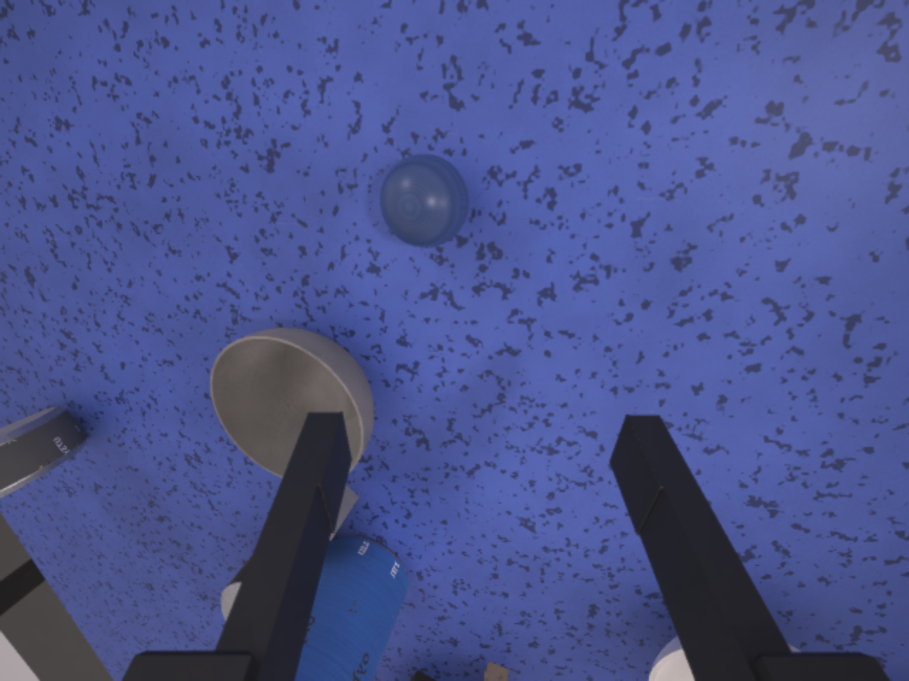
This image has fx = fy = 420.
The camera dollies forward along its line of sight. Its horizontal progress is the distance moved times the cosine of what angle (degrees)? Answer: ~62 degrees
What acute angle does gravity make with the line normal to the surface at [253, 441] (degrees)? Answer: ~83 degrees
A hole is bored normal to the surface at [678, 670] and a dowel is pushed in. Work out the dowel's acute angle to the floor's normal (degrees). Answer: ~45 degrees
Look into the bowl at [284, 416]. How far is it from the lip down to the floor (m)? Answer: ~0.035 m
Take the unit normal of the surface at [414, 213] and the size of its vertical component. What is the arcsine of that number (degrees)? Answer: ~81 degrees
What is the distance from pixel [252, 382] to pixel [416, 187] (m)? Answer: ~0.155 m
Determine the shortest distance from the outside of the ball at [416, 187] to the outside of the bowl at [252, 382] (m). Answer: ~0.064 m
